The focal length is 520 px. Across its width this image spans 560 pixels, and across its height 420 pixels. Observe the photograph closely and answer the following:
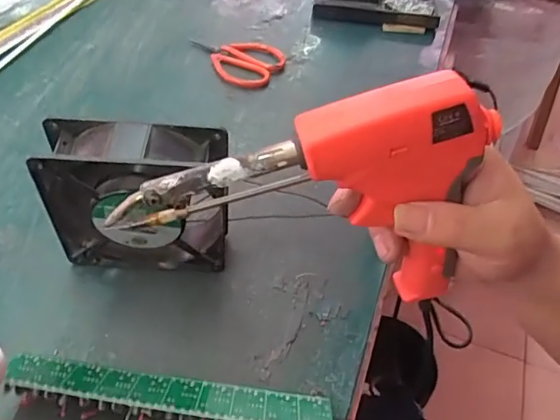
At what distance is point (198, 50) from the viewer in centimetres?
59.0

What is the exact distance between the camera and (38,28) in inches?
23.55

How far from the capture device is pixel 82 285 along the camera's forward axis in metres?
0.384

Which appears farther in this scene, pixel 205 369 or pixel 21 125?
pixel 21 125

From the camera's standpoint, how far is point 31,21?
1.984 ft

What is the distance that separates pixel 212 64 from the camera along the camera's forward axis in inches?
22.52

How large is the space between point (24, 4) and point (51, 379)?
501 millimetres

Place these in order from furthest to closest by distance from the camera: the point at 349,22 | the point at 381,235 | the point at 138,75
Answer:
the point at 349,22, the point at 138,75, the point at 381,235

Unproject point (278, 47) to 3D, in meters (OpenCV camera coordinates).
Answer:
(-0.002, -0.190, 0.606)

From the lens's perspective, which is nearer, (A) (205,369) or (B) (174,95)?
(A) (205,369)

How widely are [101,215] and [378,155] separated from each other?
197 mm

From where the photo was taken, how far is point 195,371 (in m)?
0.345

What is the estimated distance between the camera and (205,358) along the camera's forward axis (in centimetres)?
35.1

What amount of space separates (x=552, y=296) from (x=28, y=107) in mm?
487

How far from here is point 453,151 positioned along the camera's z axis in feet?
0.828

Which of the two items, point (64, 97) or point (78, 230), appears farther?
point (64, 97)

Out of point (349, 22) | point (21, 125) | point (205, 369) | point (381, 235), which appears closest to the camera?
point (381, 235)

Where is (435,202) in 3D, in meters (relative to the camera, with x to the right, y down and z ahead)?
(0.080, -0.004, 0.272)

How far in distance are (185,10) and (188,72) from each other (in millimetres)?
131

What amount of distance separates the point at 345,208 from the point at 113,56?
16.13 inches

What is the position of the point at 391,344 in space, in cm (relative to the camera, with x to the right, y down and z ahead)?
(15.8, 19.1, 74.1)

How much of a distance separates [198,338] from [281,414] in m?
0.084

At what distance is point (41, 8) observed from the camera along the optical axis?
0.626 metres
